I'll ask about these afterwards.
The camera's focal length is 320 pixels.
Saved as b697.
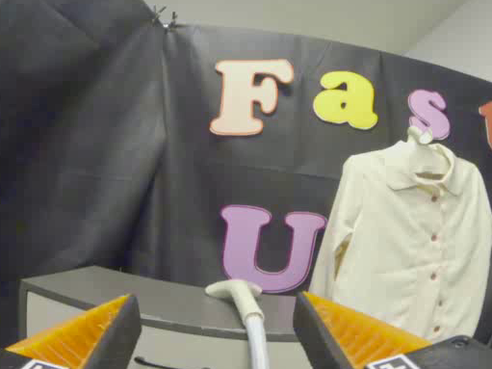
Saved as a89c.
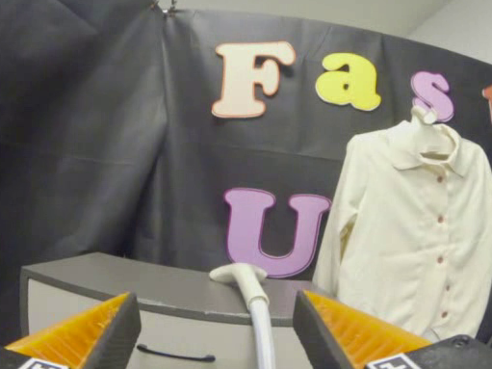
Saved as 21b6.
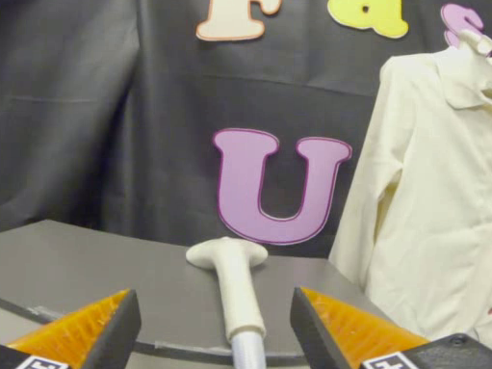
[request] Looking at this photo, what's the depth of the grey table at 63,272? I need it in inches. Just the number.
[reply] 12.1
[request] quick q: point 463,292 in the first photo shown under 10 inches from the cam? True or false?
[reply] false
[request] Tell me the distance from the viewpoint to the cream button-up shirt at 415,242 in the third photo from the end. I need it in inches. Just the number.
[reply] 22.7
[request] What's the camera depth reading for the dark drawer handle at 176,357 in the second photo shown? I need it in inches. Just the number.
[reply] 14.5
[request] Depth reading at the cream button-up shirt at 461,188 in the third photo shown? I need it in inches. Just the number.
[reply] 14.5
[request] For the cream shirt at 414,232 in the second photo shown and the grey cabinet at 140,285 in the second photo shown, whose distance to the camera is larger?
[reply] cream shirt
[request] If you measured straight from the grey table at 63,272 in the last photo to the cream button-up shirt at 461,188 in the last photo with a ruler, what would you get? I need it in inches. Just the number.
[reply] 20.7
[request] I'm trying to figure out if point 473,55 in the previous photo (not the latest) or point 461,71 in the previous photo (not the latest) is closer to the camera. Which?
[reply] point 461,71 in the previous photo (not the latest)
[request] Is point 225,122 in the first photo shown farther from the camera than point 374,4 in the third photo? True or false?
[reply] true
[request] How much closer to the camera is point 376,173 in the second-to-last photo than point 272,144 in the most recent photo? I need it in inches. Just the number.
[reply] 5.4
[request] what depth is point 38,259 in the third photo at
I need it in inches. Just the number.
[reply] 12.5
